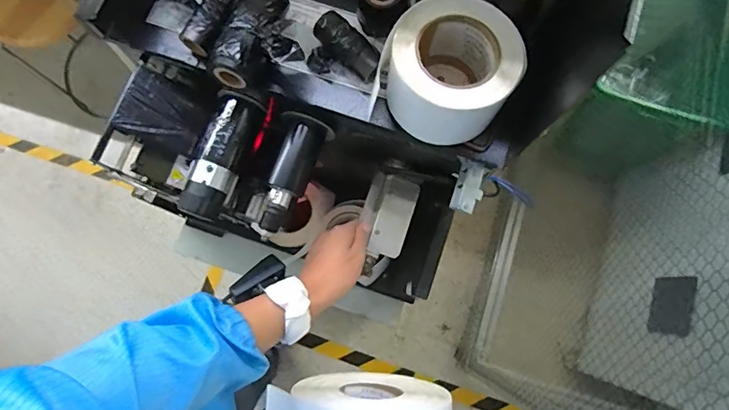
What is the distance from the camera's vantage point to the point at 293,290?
0.502m

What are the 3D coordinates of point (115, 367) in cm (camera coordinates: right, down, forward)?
(-20.7, 13.5, 38.5)

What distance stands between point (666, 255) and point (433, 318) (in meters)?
0.647

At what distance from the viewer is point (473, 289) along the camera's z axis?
1.450m

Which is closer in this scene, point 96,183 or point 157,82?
point 157,82

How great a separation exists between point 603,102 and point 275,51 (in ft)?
3.603

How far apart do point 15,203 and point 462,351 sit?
61.17 inches

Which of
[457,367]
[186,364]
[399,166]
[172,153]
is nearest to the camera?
[186,364]

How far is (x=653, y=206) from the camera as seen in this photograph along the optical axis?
1128mm

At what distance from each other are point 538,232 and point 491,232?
13.9cm

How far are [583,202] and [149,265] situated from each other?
132.6 cm

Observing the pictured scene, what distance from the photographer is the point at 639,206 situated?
46.21 inches

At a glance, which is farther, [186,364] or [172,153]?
[172,153]

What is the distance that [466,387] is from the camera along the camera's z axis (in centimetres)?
136.8

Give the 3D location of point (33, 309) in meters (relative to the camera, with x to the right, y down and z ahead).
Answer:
(-1.078, 0.338, 1.498)

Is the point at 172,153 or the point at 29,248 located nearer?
the point at 172,153

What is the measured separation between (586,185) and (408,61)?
42.22 inches

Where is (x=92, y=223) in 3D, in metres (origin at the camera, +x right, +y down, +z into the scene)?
(-0.879, 0.059, 1.482)

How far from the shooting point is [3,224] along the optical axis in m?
1.564

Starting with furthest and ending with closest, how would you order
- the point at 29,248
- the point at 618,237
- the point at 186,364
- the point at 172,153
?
1. the point at 29,248
2. the point at 618,237
3. the point at 172,153
4. the point at 186,364

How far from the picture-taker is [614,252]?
1.251 meters

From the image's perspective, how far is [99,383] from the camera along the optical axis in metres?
0.374

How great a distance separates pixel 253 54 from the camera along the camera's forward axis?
1.531 ft
